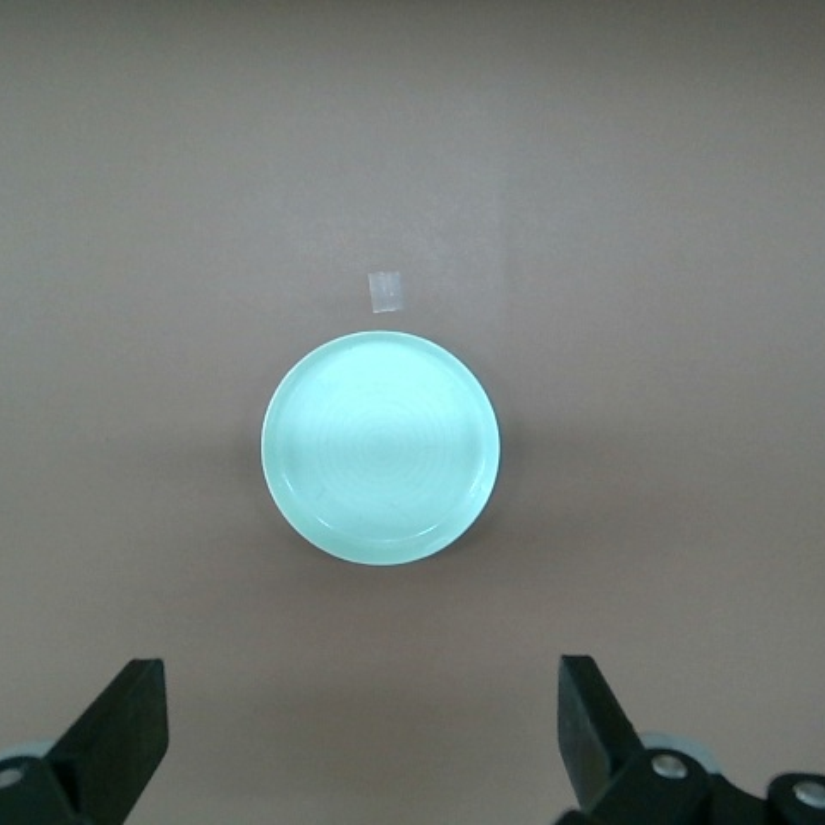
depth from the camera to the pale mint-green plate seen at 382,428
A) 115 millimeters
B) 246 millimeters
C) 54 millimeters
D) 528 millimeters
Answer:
D
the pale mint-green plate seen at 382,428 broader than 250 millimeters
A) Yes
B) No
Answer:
B
